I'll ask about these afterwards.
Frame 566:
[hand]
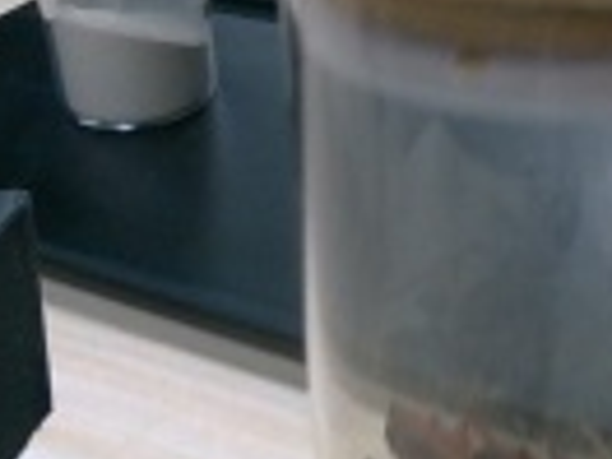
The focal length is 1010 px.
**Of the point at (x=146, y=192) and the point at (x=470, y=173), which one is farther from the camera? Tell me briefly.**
The point at (x=146, y=192).

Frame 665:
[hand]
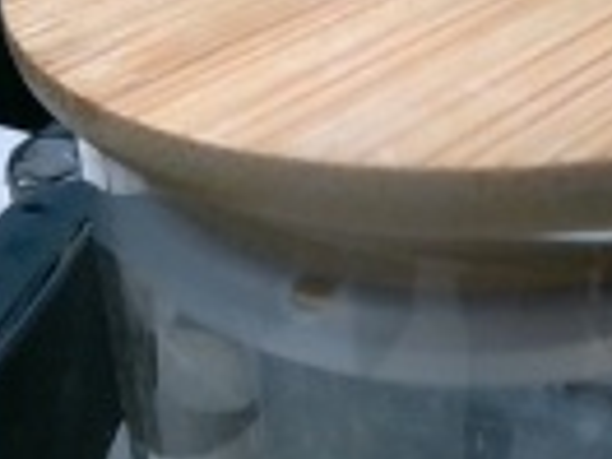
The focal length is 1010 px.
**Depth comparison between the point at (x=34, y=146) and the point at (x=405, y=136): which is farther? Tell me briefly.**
The more distant is the point at (x=34, y=146).

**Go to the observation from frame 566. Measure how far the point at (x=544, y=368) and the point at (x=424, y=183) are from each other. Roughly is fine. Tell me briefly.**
That's roughly 3 cm.

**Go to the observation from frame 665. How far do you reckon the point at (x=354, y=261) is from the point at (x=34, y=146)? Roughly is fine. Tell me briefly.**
Approximately 25 cm.

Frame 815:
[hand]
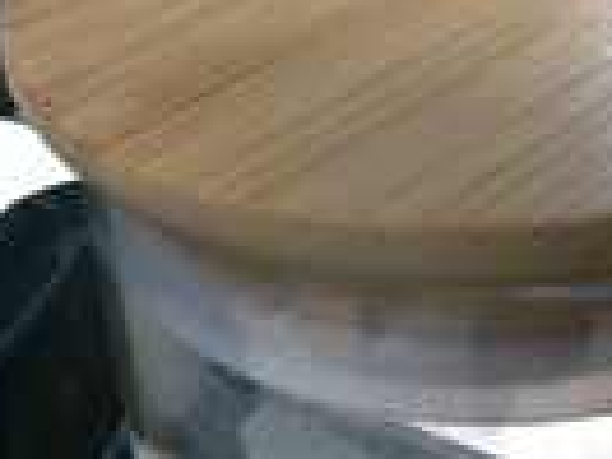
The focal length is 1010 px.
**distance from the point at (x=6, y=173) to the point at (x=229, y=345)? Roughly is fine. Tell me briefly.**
It's about 32 cm.

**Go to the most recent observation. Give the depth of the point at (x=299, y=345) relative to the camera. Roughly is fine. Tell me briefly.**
I'd say 5 cm.

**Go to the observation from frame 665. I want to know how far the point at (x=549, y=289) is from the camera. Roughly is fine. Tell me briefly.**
Maybe 5 cm.

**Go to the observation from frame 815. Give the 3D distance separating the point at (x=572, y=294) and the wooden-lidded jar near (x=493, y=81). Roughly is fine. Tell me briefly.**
About 1 cm.

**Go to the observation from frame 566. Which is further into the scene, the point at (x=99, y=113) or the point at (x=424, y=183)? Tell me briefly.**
The point at (x=99, y=113) is further away.

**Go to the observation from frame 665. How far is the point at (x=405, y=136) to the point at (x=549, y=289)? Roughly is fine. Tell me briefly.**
Best guess: 1 cm.

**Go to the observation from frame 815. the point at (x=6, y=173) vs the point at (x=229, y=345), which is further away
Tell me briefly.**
The point at (x=6, y=173), it's more distant.

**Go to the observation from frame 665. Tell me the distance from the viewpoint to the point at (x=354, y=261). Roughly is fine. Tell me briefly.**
5 cm from the camera.

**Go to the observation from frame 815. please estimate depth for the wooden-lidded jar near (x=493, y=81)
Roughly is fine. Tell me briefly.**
5 cm or so.

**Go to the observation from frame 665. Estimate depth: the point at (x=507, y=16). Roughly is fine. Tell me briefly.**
5 cm or so.

